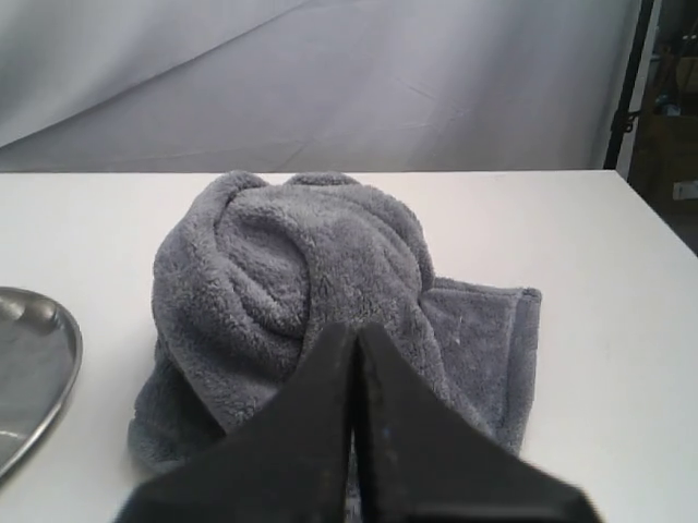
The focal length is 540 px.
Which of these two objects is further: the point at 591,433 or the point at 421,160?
the point at 421,160

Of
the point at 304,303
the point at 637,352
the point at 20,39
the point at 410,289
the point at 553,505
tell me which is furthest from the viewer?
the point at 20,39

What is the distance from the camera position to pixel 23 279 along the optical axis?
495 mm

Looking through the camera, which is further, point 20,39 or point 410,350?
point 20,39

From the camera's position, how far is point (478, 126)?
1117 mm

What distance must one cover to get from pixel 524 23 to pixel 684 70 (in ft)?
10.257

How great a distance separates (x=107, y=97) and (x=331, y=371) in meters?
1.148

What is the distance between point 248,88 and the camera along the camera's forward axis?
1086 millimetres

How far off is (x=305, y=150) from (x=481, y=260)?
70.6cm

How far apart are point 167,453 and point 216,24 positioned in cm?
89.6

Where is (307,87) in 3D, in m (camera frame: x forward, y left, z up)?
(1.087, 0.084, 0.307)

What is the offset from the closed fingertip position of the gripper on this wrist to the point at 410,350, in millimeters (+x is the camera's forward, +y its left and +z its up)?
(214, -37, -35)

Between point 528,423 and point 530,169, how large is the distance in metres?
0.905

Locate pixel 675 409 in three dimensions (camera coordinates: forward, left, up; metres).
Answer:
(0.353, -0.213, -0.111)

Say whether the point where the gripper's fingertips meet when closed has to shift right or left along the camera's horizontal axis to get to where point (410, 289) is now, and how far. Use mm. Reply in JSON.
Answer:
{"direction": "right", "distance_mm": 40}

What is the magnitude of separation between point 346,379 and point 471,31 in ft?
3.466

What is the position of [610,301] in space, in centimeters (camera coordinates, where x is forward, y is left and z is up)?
(45.4, -21.9, -5.2)

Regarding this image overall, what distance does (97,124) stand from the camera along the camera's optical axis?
1.121 m

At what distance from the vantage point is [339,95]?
1.094 meters

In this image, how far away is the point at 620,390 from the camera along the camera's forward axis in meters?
0.367

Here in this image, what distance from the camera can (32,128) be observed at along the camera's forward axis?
112.4cm

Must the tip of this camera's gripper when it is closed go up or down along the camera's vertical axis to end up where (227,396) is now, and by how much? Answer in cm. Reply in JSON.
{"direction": "down", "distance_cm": 5.2}

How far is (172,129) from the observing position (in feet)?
3.692

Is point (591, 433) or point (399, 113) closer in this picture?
point (591, 433)

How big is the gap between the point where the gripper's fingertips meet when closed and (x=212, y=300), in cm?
19.5

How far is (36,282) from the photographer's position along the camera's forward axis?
490 mm

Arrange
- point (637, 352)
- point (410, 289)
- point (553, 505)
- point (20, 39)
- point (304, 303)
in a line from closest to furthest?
point (553, 505)
point (304, 303)
point (410, 289)
point (637, 352)
point (20, 39)
